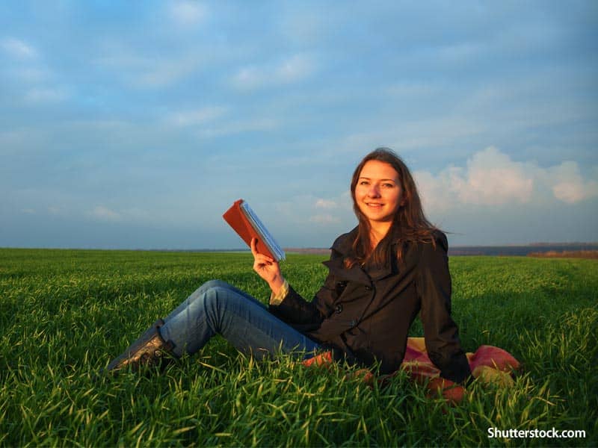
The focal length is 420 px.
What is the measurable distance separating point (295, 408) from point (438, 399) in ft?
3.42

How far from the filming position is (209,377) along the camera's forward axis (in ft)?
11.2

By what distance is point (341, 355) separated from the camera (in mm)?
3305

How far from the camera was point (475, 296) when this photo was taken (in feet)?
28.5

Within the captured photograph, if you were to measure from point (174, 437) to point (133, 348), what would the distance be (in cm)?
104

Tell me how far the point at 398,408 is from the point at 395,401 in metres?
0.06

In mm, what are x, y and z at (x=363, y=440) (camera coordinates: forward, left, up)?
(2350, -364, -1222)

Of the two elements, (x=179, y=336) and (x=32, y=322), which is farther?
(x=32, y=322)

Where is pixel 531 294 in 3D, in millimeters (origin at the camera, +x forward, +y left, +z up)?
(8984, -4994, -1520)

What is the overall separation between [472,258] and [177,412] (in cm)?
3060

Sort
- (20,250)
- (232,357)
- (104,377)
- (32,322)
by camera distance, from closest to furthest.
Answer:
(104,377), (232,357), (32,322), (20,250)

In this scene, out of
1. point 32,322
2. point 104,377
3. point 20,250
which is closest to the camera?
point 104,377

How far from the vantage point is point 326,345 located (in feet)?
11.3

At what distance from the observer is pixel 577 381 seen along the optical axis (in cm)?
368

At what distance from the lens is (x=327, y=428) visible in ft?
8.27

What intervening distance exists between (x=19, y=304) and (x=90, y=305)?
3.45 ft

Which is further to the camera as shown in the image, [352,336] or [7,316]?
[7,316]

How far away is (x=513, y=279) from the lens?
1201 cm

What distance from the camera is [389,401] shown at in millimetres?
2996

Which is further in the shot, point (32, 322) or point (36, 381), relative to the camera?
point (32, 322)

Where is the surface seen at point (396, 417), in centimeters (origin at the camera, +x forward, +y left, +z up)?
(286, -67, -132)

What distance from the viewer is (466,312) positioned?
21.8ft

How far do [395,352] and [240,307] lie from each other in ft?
4.20
